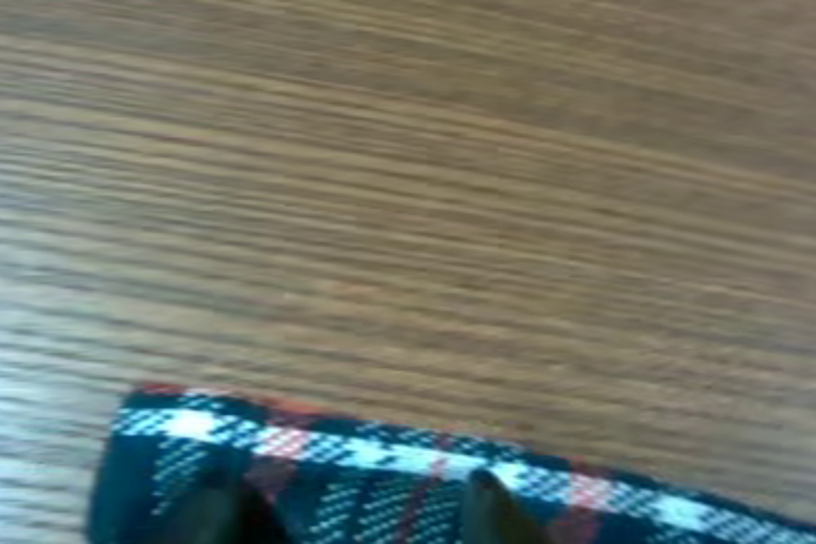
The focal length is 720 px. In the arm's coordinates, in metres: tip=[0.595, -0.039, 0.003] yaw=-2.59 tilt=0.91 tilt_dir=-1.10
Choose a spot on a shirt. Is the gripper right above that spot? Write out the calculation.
Shirt: at (645, 527)
Where the gripper would land: (346, 515)
Offset right in the picture ≈ 0.044 m
Offset up in the picture ≈ -0.001 m
Picture right, in the arm's axes = (cos(yaw), sin(yaw)) = (cos(-2.59), sin(-2.59)) = (-0.852, -0.524)
Picture up, in the arm's axes = (-sin(yaw), cos(yaw)) = (0.524, -0.852)
Move = offset right × picture right + offset up × picture up = 0.044 × (-0.852, -0.524) + (-0.001) × (0.524, -0.852) = (-0.038, -0.022) m
Goal = tip + move = (0.595, -0.039) + (-0.038, -0.022) = (0.557, -0.061) m
Length of the move = √((-0.038)² + (-0.022)²) = 0.044 m
Lined up (within 0.02 m)? 0.044 ≥ 0.02, so no
